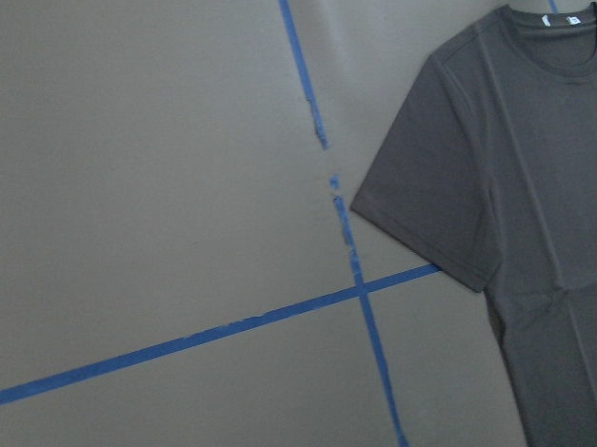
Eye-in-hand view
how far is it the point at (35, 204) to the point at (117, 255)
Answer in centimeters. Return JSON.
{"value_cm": 7.6}

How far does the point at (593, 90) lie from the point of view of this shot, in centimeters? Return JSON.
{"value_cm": 60.3}

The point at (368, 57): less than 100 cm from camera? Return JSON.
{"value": true}

